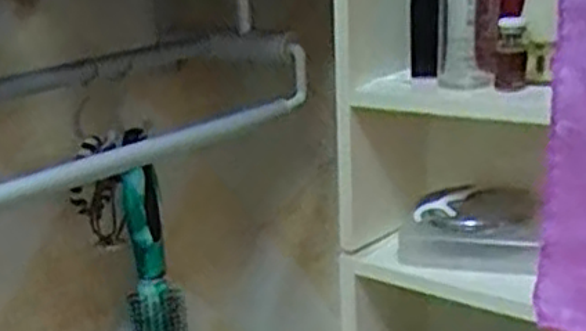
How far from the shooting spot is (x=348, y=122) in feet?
1.684

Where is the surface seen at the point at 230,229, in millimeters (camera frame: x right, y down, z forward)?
(-54, 54, 689)

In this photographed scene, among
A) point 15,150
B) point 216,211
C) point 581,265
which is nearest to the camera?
point 581,265

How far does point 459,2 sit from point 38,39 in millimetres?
268

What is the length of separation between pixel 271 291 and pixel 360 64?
11.06 inches

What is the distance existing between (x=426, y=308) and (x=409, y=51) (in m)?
0.187

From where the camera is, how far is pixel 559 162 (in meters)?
0.412

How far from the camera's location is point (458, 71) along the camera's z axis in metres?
0.507

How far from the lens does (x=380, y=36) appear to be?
0.526 m

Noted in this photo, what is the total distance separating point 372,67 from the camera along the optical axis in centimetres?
52.6

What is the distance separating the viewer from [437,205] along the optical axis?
527 mm

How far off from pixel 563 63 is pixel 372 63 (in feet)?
0.483

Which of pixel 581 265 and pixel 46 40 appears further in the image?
pixel 46 40

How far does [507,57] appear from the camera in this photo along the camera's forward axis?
47.0 centimetres

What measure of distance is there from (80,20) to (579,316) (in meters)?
0.370

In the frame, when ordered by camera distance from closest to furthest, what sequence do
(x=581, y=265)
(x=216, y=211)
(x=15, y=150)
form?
(x=581, y=265) < (x=15, y=150) < (x=216, y=211)

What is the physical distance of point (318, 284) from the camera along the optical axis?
2.355 ft

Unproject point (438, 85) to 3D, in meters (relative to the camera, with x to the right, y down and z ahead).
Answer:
(0.083, -0.046, 0.503)

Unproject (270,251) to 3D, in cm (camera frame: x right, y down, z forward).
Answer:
(-2.1, 7.6, 71.8)

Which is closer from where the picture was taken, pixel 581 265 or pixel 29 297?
pixel 581 265

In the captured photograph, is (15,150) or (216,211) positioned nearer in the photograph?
(15,150)

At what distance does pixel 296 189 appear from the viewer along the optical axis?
69.7 centimetres

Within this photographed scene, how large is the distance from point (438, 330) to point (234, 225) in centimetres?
18.8
